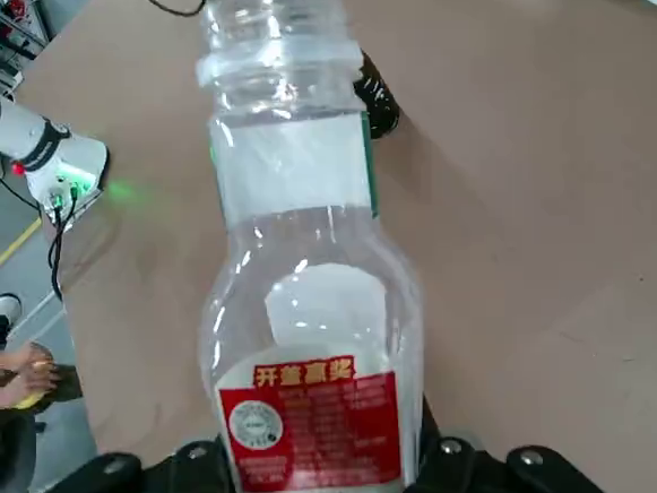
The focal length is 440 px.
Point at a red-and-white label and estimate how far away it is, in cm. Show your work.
Location: (312, 426)
Endpoints: (229, 431), (396, 417)
Size in pixels = √((396 - 229)² + (431 - 417)²) = 168 px
Actual size ≈ 4.0 cm
Depth = focal length · actual size / size in pixels = 440 · 4.0 / 168 = 10.5 cm
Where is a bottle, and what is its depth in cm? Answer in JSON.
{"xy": [310, 347], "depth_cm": 10.0}
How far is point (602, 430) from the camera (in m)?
0.509
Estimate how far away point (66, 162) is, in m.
0.986
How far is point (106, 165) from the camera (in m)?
1.068
